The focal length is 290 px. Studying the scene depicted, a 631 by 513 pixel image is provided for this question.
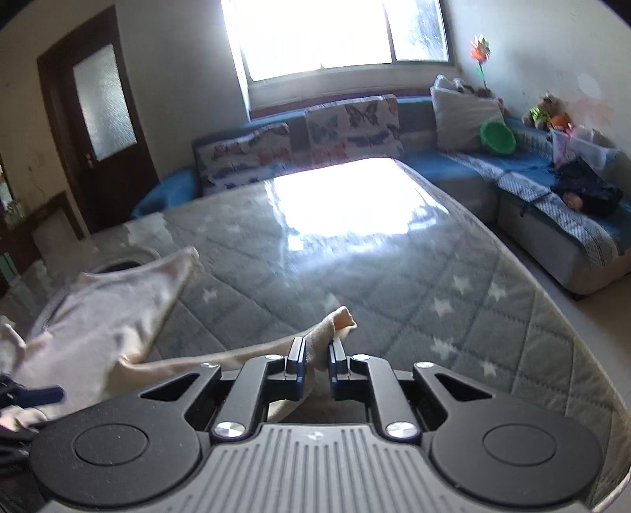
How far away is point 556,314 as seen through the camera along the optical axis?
19.8cm

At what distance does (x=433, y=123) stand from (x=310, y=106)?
37.58 inches

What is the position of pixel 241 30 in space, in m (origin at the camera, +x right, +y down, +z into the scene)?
(-0.675, -2.174, 1.865)

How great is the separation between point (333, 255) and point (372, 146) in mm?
1594

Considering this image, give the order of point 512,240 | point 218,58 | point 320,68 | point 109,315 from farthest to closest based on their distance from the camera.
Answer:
1. point 320,68
2. point 218,58
3. point 512,240
4. point 109,315

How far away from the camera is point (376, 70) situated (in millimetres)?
2140

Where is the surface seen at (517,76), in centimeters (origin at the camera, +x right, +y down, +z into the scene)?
(155.6, -153.1, 145.8)

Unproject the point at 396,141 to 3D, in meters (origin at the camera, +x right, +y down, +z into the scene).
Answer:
(0.510, -0.846, 1.690)

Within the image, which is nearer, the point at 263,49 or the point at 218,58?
the point at 218,58

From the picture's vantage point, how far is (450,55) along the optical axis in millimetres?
2126

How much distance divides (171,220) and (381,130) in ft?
5.09

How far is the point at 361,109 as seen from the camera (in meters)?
1.63

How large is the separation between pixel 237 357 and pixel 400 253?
20.7 centimetres

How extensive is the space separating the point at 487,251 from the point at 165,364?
1.140 ft

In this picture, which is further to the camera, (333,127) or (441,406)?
(333,127)

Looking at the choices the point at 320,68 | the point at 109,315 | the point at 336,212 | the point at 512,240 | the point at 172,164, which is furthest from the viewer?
the point at 320,68

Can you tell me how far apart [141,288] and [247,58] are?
2623mm

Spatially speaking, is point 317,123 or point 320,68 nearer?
point 317,123

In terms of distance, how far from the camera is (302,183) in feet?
1.87

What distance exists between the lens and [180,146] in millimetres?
1781

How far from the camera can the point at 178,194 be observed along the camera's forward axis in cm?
138.7

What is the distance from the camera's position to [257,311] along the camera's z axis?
0.28m

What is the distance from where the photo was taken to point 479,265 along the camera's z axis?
0.27 m
